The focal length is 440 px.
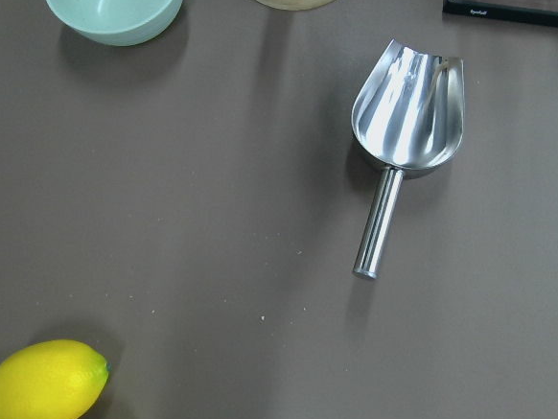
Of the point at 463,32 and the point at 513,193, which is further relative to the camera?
the point at 463,32

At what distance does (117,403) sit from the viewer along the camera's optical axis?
38.5 cm

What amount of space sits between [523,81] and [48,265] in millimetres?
483

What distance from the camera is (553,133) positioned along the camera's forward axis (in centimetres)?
40.9

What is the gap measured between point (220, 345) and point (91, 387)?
10.4 centimetres

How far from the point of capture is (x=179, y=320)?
39.6 cm

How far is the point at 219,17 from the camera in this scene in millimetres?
459

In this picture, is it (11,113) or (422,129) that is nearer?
(422,129)

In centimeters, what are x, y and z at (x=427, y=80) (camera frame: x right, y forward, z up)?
(13.8, 40.9, 12.1)

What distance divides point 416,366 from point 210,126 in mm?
288

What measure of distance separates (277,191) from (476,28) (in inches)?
10.27

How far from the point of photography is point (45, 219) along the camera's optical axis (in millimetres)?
424

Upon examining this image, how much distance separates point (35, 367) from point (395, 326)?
289 millimetres

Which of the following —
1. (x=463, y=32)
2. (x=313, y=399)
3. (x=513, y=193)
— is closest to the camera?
(x=313, y=399)

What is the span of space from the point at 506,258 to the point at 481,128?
123 mm

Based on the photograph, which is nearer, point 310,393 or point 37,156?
point 310,393

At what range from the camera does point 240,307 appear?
0.395 meters

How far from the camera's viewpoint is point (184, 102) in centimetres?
44.1

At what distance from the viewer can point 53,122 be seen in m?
0.445

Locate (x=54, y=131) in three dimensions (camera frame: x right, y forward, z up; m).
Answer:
(-0.222, 0.442, 0.077)

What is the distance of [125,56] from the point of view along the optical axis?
1.495ft

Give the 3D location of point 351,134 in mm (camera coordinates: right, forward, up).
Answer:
(70, 423, 72)

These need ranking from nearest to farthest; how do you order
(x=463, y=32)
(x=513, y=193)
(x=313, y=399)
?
1. (x=313, y=399)
2. (x=513, y=193)
3. (x=463, y=32)
